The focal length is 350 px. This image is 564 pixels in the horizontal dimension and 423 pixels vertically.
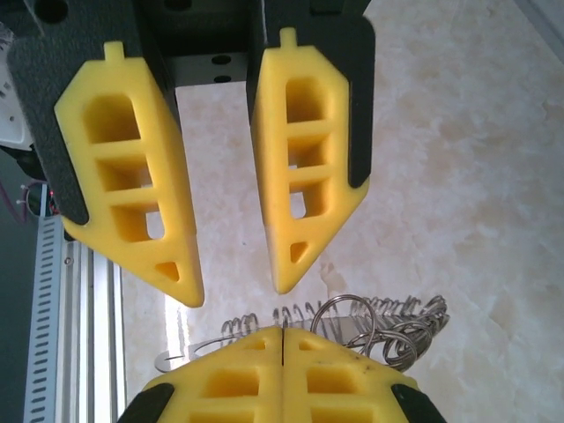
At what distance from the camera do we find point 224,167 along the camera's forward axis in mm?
523

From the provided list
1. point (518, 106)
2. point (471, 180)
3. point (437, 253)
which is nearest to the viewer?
point (437, 253)

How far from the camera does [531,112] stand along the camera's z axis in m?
0.495

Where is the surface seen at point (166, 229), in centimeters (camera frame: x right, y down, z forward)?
(-2.8, 0.4, 8.5)

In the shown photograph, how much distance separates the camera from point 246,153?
0.528 metres

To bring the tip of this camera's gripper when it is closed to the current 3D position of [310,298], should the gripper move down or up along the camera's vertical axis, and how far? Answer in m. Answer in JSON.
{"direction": "down", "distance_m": 0.068}

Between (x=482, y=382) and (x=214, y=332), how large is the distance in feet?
1.016

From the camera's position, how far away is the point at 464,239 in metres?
0.436

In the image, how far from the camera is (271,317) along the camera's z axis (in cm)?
42.8

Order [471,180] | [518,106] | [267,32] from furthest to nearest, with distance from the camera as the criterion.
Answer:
[518,106], [471,180], [267,32]

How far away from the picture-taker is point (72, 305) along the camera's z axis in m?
0.467

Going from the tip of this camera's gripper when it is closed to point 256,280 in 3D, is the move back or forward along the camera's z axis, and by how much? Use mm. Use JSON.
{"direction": "forward", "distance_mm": 355}

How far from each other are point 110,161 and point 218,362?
0.166 ft

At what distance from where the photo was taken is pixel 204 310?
44.2 centimetres

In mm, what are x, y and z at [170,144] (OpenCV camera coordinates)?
(-27, -17, 85)

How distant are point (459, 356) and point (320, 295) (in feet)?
0.555

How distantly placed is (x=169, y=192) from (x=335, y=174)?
0.040 meters

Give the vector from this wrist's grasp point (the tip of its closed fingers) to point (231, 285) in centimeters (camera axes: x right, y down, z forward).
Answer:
(-6.7, 5.5, 35.7)

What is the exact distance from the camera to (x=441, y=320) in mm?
396

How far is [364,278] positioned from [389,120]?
0.802 feet

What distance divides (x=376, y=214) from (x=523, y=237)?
180mm

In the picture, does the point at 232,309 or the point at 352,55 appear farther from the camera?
the point at 232,309

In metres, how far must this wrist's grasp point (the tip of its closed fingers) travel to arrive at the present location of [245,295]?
0.360

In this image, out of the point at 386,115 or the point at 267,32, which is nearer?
the point at 267,32

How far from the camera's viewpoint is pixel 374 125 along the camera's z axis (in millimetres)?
520

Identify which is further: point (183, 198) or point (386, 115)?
point (386, 115)

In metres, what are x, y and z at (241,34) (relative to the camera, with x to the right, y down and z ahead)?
(-0.012, -0.056, 0.106)
